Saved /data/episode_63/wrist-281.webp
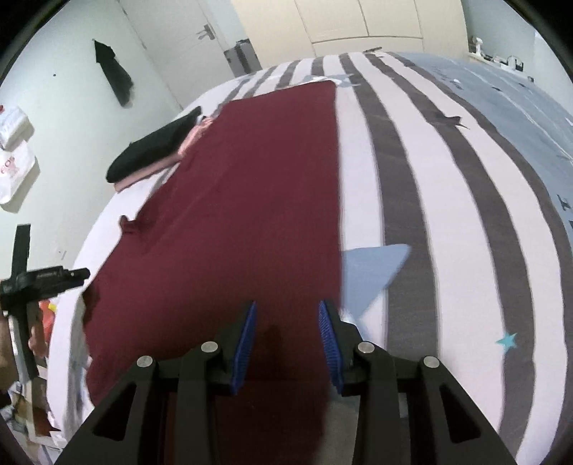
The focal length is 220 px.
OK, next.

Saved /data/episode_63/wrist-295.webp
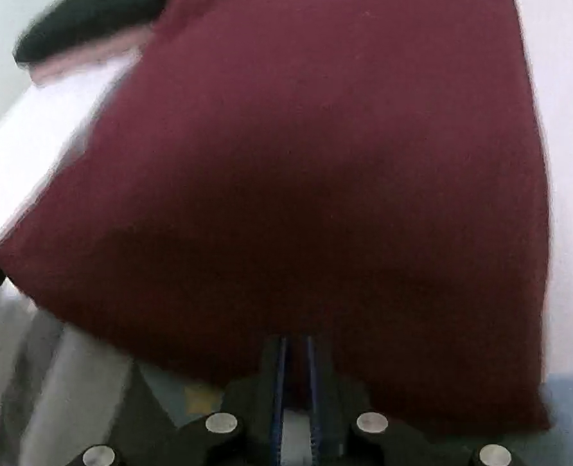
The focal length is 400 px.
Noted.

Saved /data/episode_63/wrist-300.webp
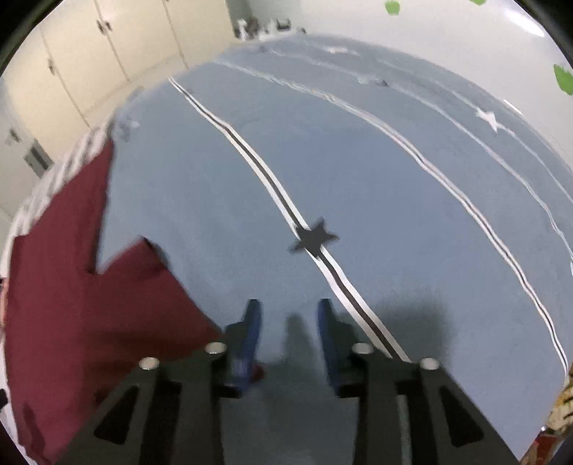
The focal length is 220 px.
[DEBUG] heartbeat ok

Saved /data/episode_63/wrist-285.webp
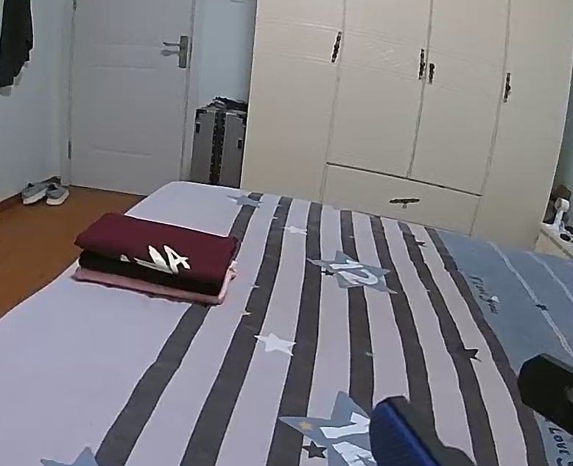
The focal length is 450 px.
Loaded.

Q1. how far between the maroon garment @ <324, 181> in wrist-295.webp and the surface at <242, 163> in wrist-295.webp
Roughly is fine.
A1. about 2in

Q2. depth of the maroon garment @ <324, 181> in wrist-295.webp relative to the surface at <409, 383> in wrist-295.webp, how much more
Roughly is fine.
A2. about 2in

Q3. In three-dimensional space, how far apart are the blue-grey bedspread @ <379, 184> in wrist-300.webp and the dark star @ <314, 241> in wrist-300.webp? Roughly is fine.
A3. about 4in

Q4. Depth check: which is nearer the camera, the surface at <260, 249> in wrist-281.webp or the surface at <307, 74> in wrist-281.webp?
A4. the surface at <260, 249> in wrist-281.webp

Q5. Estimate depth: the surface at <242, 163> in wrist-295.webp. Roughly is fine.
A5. about 8in

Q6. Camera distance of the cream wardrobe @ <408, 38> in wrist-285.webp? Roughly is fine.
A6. about 73in

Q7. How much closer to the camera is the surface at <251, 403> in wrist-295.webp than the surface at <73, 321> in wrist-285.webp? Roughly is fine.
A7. 24in

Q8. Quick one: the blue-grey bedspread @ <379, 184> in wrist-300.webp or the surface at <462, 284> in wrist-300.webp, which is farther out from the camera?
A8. the blue-grey bedspread @ <379, 184> in wrist-300.webp

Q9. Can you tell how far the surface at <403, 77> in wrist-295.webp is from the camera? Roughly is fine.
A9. about 8in

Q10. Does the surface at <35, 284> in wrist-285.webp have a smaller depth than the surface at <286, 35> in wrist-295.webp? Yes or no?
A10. no

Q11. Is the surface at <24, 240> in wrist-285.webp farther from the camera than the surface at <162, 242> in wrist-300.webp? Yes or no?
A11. yes

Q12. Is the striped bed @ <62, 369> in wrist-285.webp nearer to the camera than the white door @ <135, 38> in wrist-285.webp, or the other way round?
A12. the striped bed

